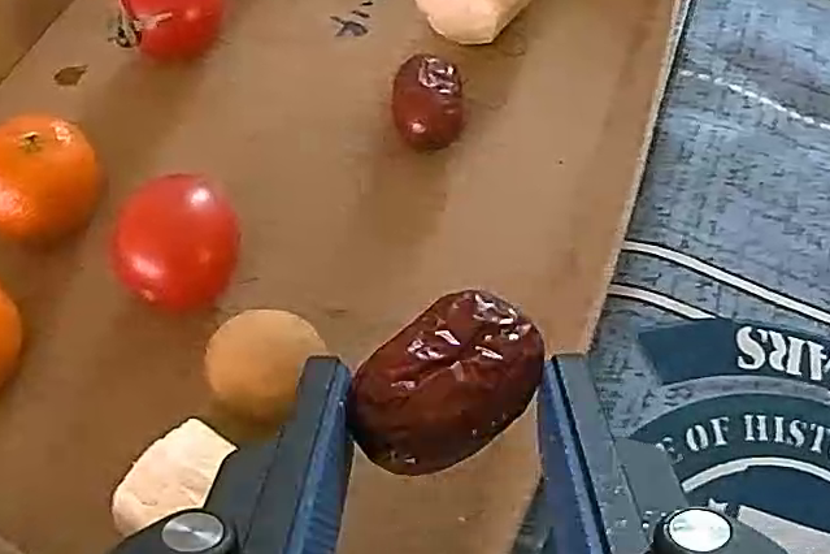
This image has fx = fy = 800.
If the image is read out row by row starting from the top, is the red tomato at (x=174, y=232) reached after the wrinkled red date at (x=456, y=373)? No
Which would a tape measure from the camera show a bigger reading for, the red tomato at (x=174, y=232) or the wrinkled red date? The red tomato
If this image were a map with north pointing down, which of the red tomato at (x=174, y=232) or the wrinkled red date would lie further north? The wrinkled red date
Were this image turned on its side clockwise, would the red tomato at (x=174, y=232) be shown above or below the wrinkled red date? Above
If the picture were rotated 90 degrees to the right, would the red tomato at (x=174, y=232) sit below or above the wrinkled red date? Above
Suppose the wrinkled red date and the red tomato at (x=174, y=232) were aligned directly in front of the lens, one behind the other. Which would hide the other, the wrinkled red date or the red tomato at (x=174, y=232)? The wrinkled red date
